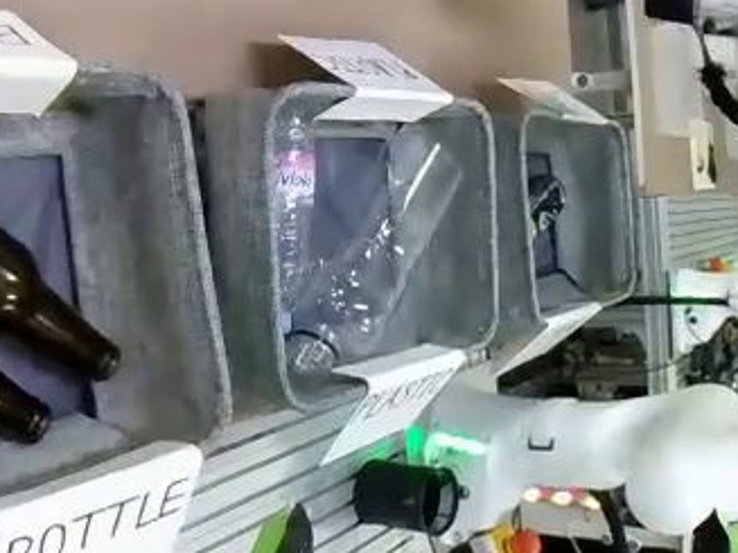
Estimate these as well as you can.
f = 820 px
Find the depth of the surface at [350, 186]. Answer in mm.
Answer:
Approximately 696 mm.
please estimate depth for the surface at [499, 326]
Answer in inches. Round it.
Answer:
32 in from the camera.
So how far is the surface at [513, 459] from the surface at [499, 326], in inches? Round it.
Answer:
About 10 in apart.
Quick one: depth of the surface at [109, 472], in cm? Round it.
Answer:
That's 40 cm.
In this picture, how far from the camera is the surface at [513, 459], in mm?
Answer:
I'd say 990 mm.
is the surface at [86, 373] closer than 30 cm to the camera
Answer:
No.
